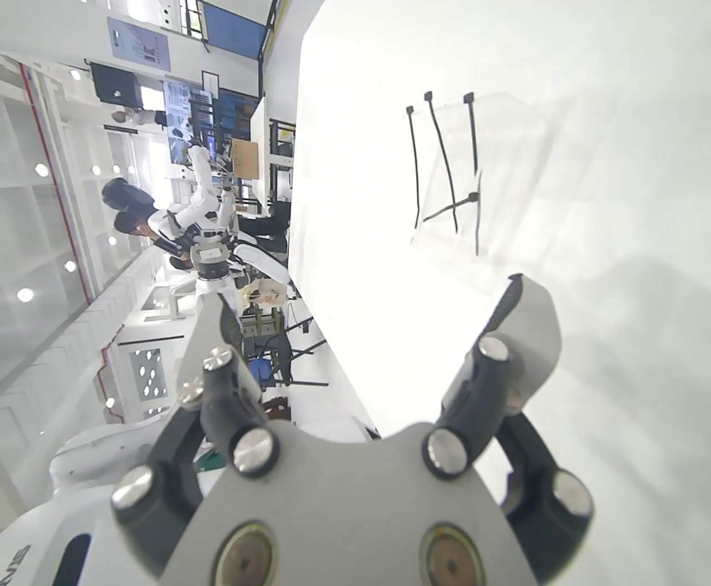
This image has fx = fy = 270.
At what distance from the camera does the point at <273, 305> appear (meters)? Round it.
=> 2.8 metres
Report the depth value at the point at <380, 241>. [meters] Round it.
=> 0.3 metres
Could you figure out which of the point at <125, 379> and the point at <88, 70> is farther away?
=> The point at <125, 379>
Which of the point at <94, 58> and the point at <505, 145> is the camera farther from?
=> The point at <94, 58>
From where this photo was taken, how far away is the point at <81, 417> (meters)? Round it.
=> 4.1 metres
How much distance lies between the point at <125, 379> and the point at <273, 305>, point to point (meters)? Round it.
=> 4.5 metres
